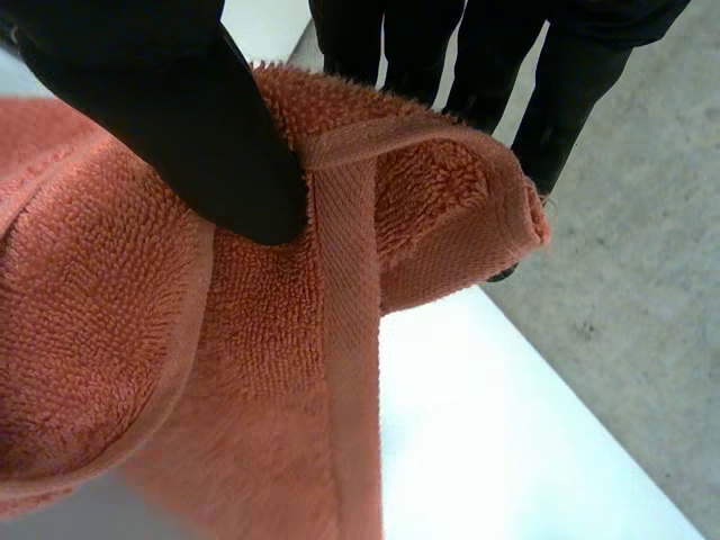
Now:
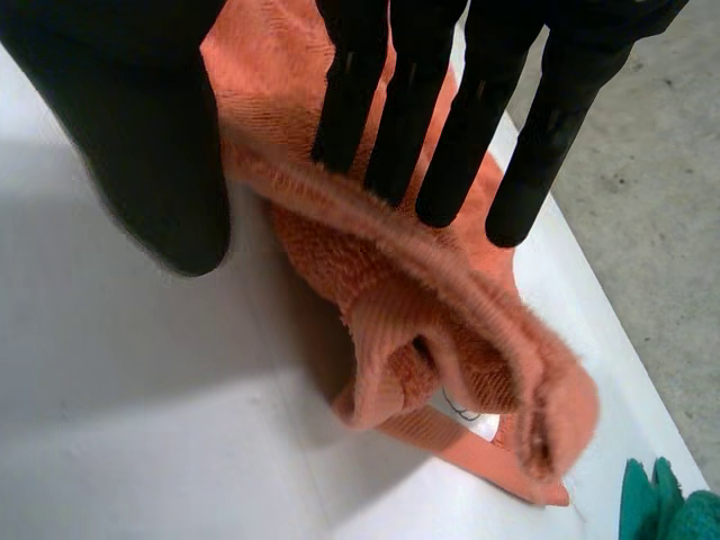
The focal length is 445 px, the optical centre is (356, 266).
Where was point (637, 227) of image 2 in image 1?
[619, 368]
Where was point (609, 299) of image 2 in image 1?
[618, 440]
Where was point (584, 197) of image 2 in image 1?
[564, 346]
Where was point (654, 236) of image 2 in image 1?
[637, 375]
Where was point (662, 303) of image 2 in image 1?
[668, 437]
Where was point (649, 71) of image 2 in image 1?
[582, 234]
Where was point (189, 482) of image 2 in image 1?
out of view
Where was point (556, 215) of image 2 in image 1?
[543, 371]
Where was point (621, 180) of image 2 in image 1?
[591, 328]
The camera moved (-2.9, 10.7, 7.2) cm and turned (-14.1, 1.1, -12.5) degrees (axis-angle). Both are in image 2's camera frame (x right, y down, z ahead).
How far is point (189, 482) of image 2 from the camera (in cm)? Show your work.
Match in image 1: out of view, so can't triangulate
Depth ~ 10.4 cm
